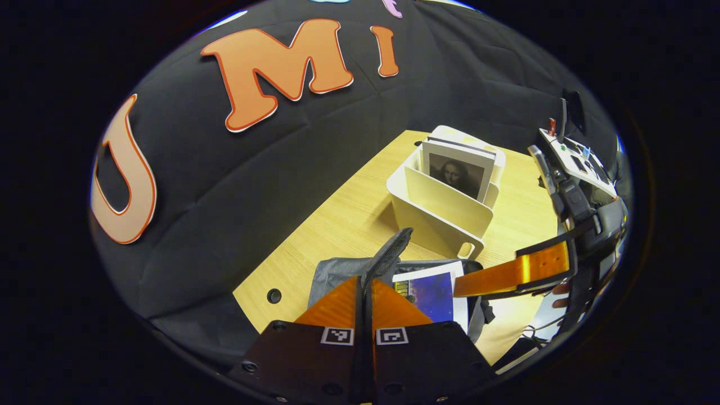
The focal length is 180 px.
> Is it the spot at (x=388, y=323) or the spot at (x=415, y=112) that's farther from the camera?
the spot at (x=415, y=112)
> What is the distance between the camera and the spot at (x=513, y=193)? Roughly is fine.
46 centimeters
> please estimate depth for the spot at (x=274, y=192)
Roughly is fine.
45 centimeters
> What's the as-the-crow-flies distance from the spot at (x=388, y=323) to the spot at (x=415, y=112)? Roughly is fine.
106 centimeters
